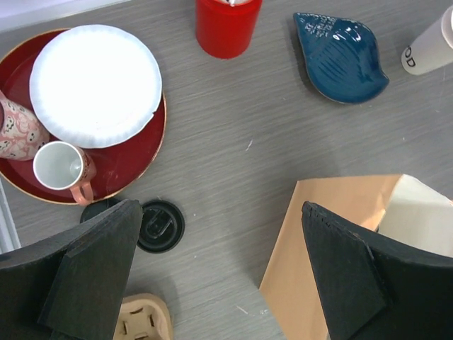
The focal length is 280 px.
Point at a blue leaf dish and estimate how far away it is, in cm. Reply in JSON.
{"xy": [338, 46], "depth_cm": 52.5}
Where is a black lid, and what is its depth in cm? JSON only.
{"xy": [163, 223], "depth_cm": 45.9}
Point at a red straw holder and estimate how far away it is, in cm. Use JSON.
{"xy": [225, 26], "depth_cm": 42.3}
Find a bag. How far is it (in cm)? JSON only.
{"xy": [291, 288], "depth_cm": 37.7}
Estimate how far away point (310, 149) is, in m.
0.53
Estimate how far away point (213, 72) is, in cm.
51.9
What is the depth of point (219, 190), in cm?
50.3
